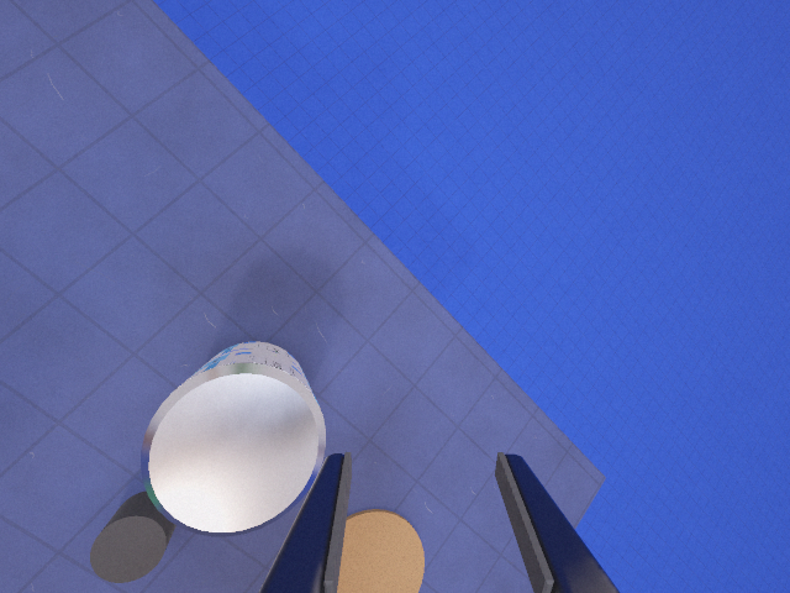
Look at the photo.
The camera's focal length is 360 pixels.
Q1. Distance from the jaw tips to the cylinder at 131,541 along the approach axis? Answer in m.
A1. Around 0.065 m to go.

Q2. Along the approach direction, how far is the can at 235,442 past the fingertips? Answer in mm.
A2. 41 mm.

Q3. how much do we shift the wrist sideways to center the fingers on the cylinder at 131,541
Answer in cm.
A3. Roughly 15.9 cm to the left.

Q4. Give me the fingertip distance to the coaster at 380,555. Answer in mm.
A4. About 234 mm from the coaster at 380,555.

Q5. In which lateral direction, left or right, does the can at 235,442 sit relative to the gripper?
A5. Left, that's it.

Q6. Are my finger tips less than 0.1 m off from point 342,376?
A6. no

